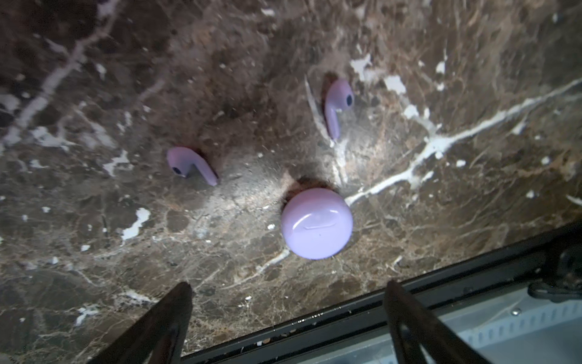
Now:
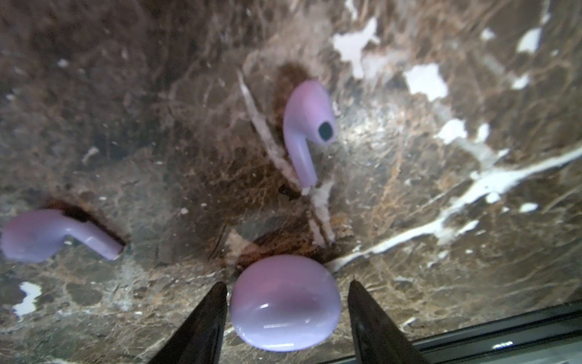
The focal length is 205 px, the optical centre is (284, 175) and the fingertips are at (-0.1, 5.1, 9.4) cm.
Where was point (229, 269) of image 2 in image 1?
[279, 203]
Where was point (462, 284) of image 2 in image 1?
[430, 224]
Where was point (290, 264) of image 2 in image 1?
[322, 191]
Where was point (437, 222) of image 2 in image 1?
[408, 171]
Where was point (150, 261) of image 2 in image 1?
[230, 193]
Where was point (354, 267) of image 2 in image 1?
[359, 205]
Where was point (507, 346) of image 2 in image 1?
[473, 291]
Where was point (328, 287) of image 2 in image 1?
[345, 210]
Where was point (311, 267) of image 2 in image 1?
[335, 193]
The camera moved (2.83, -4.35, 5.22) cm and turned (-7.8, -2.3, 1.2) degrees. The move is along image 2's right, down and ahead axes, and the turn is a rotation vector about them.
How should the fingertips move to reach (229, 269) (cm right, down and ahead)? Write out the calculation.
Same point in image 1: (279, 203)
Lens distortion: small
Corrected for the turn = (279, 203) rotated by (7.8, 2.3, -1.2) degrees = (288, 175)
Shift in y = 175 - 269 = -94 px
Pixels from centre = 175 - 175 = 0 px
Depth = (focal length · move down - pixels from centre · move ahead) / shift = (205 · (-4.35) - 0 · 5.22) / (-94) = (-891.75 - 0) / (-94) = -891.75 / (-94) = 9.5 cm
Right of the camera ≈ -2.6 cm
Down from the camera ≈ 4.1 cm
Offset = (right, down, depth) - fingertips = (-2.6, 4.1, 9.5) - (-0.1, 5.1, 9.4) = (-2.5, -1.0, 0.1) cm
Would closing now pinch that exact spot? maybe
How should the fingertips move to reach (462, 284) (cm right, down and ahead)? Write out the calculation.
Same point in image 1: (430, 224)
Lens distortion: small
Corrected for the turn = (430, 224) rotated by (7.8, 2.3, -1.2) degrees = (440, 193)
Shift in y = 193 - 284 = -91 px
Pixels from centre = 193 - 175 = 18 px
Depth = (focal length · move down - pixels from centre · move ahead) / shift = (205 · (-4.35) - 18 · 5.22) / (-91) = (-891.75 - 93.96) / (-91) = -985.71 / (-91) = 10.8 cm
Right of the camera ≈ 9.4 cm
Down from the camera ≈ 5.4 cm
Offset = (right, down, depth) - fingertips = (9.4, 5.4, 10.8) - (-0.1, 5.1, 9.4) = (9.5, 0.3, 1.4) cm
Would closing now pinch that exact spot? no
